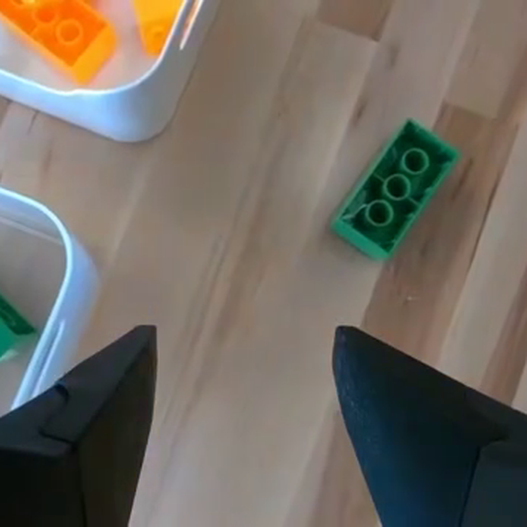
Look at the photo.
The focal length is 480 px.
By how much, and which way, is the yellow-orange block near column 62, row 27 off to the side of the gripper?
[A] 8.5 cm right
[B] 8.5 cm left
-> [B] 8.5 cm left
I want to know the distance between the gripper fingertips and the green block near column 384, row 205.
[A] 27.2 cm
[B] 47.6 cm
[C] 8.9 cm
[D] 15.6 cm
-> [D] 15.6 cm
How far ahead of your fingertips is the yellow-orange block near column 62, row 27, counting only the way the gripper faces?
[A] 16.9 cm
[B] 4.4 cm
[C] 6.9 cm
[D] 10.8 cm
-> [A] 16.9 cm
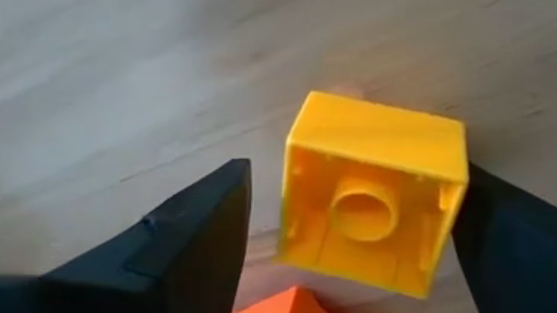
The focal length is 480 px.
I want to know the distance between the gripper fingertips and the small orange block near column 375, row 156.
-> 2.7 cm
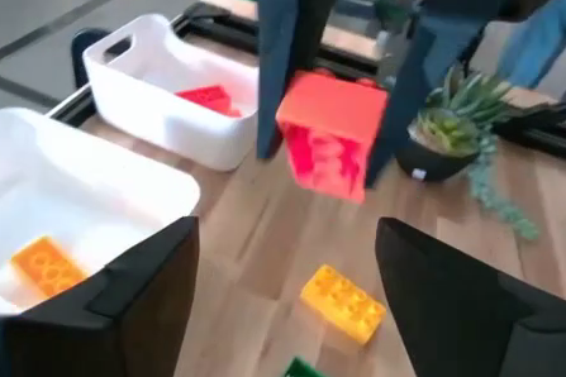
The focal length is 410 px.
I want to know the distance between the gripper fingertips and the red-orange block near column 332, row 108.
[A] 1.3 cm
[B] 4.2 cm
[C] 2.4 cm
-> [B] 4.2 cm
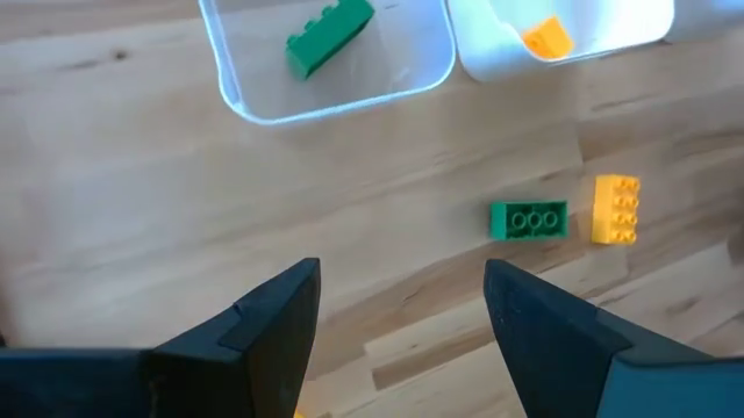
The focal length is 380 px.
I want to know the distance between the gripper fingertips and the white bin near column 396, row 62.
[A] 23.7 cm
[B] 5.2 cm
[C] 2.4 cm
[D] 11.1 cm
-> [A] 23.7 cm
